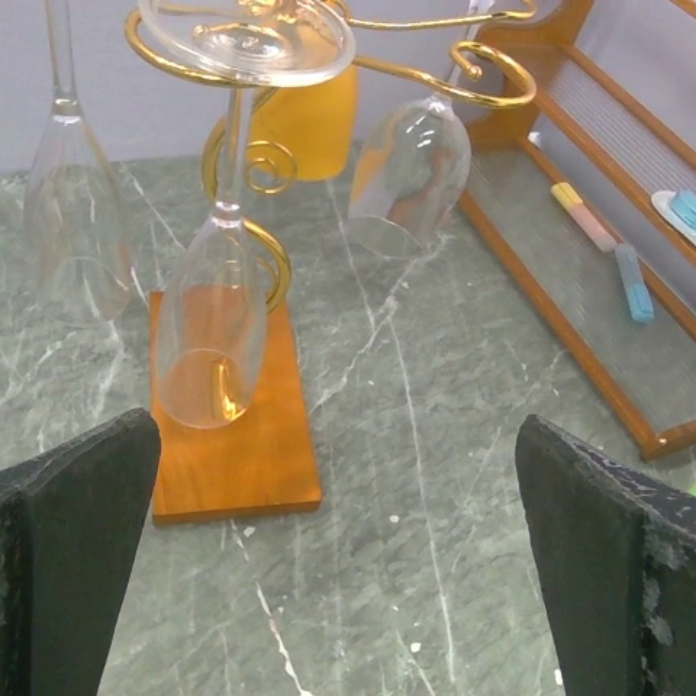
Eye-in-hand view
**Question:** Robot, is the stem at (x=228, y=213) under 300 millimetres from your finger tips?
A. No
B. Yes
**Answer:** B.

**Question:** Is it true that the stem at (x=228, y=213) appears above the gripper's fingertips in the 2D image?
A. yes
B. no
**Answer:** A.

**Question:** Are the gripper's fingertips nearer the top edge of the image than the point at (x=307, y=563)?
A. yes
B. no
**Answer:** A.

